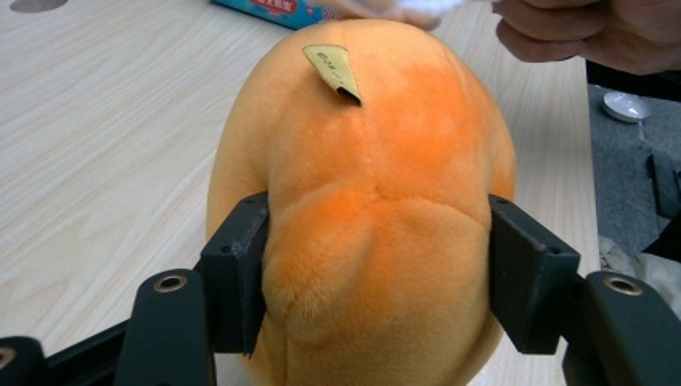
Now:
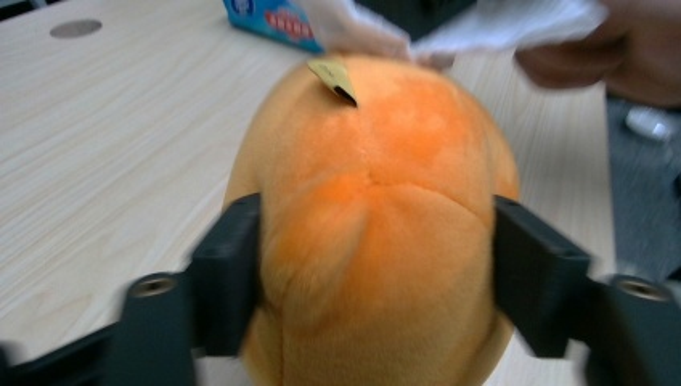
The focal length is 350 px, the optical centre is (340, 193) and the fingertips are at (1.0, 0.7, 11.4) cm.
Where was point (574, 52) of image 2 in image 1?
[558, 12]
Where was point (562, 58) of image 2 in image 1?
[547, 21]
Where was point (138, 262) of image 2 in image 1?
[118, 245]
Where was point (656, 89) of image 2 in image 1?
[639, 56]
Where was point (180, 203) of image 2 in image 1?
[160, 184]
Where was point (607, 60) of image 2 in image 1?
[591, 22]
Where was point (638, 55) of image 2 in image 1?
[621, 16]
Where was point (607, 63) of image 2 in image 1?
[594, 28]
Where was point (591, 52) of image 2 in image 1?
[575, 11]
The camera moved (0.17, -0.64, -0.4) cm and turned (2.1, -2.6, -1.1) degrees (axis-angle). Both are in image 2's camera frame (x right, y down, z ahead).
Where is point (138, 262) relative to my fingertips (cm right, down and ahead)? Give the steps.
In image 1: (118, 245)
Lens distortion: small, but the parallax is too slight for a reliable depth
Estimated depth ~ 18.2 cm
Right of the camera = (x - centre x) * depth / focal length = (138 - 340) * 18.2 / 350 = -10.5 cm
Down from the camera = (y - centre y) * depth / focal length = (262 - 193) * 18.2 / 350 = 3.6 cm
Offset = (right, down, depth) - fingertips = (-10.5, 3.6, 18.2) - (1.0, 0.7, 11.4) = (-11.5, 2.9, 6.8) cm
Is that point where the fingertips would close? no
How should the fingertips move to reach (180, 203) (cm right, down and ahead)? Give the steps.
In image 1: (160, 184)
Lens distortion: small
With the camera's turn undone = (160, 184) rotated by (-2.1, 2.6, 1.1) degrees = (180, 194)
Shift in y = 194 - 203 = -9 px, too small to triangulate
Estimated depth ~ 21.0 cm
Right of the camera = (x - centre x) * depth / focal length = (180 - 340) * 21.0 / 350 = -9.6 cm
Down from the camera = (y - centre y) * depth / focal length = (203 - 193) * 21.0 / 350 = 0.6 cm
Offset = (right, down, depth) - fingertips = (-9.6, 0.6, 21.0) - (1.0, 0.7, 11.4) = (-10.6, -0.1, 9.6) cm
Is that point where the fingertips would close? no
